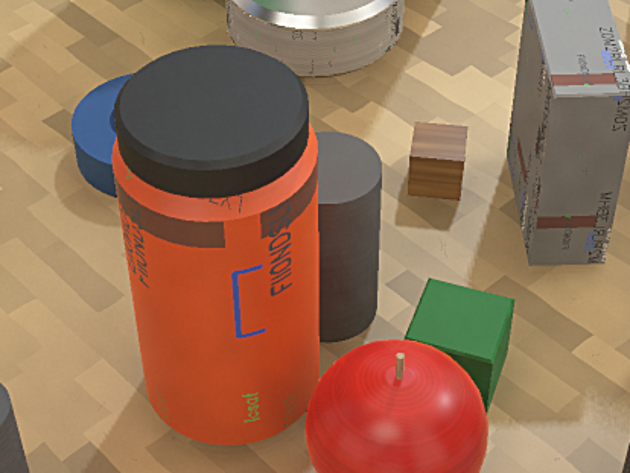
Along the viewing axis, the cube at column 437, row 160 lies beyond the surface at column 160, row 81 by 14cm.
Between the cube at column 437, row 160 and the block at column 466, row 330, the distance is 10cm.
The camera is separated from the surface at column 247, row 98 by 40cm.
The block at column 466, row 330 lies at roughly 47cm from the camera.
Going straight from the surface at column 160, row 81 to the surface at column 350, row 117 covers 21cm.
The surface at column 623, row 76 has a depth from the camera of 48cm.
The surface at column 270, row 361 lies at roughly 44cm from the camera.
